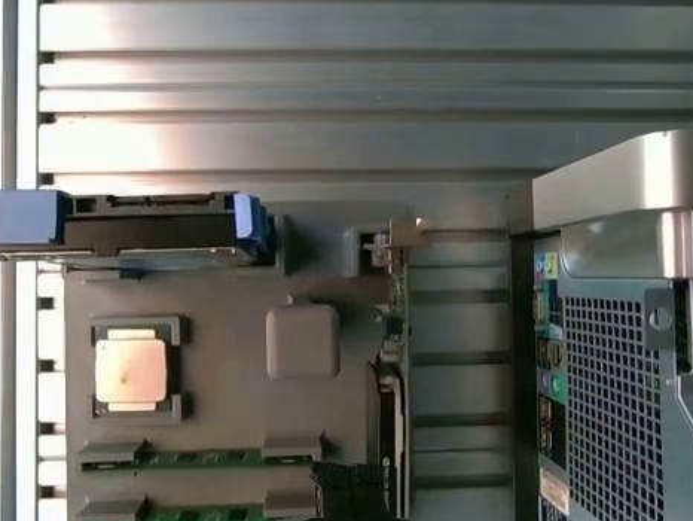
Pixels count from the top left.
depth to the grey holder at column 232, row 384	14.3 in
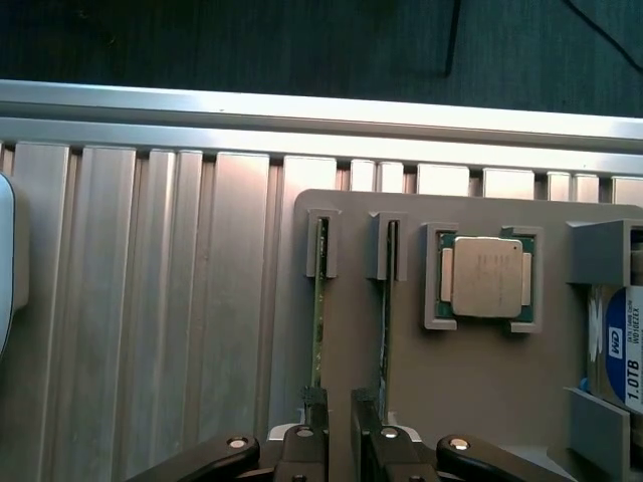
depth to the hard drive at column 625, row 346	7.6 in
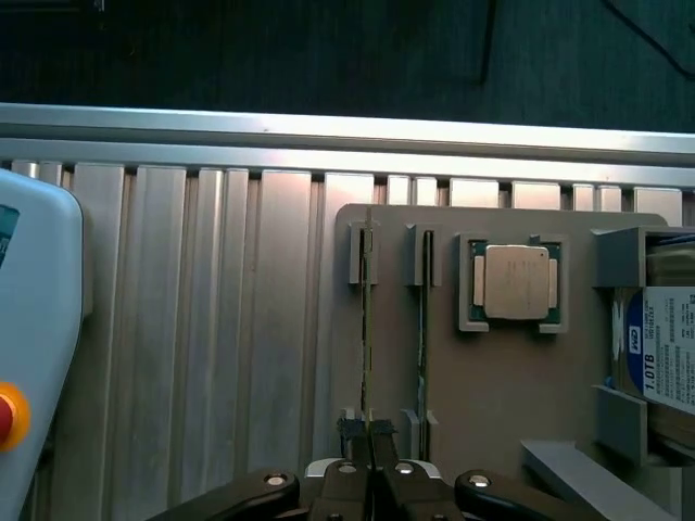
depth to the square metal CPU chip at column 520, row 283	9.7 in
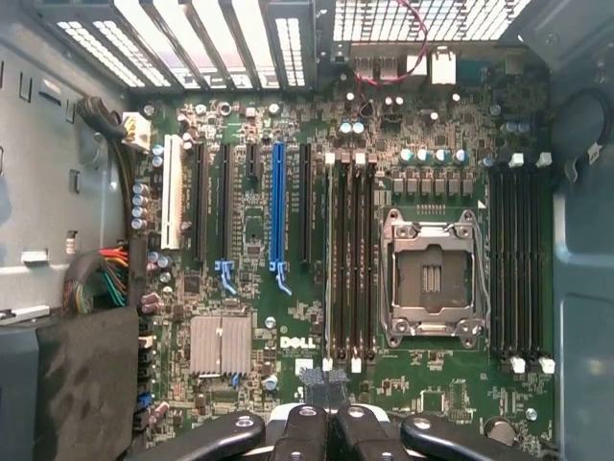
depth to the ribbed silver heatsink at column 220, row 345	11.1 in
